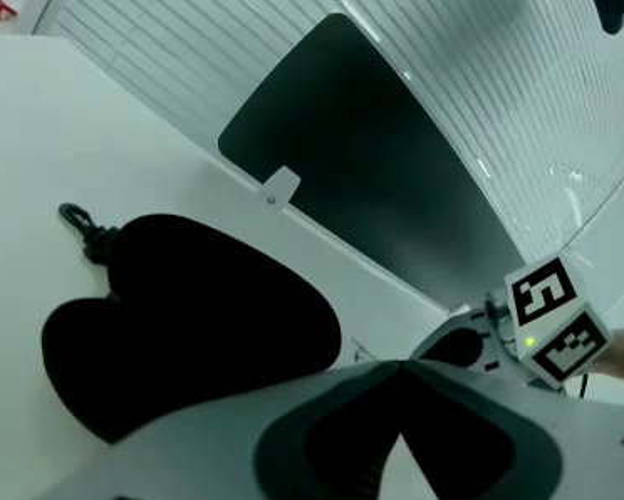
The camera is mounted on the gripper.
Would you say the point at (x=232, y=200) is behind the point at (x=515, y=128), depth-wise, from the camera's view? (yes/no) No
Depth to the point at (x=589, y=254), please. Report lengths in metres. Roughly is fine. 0.54 metres
Give me the depth of the point at (x=234, y=161). Report lengths in metres. Roughly is fine. 0.33 metres
am i right that the point at (x=551, y=336) is further from camera than the point at (x=269, y=67)
(yes/no) No
Guess how far the point at (x=353, y=281) is from the lens. Report lengths in metres. Roughly is fine. 0.36 metres
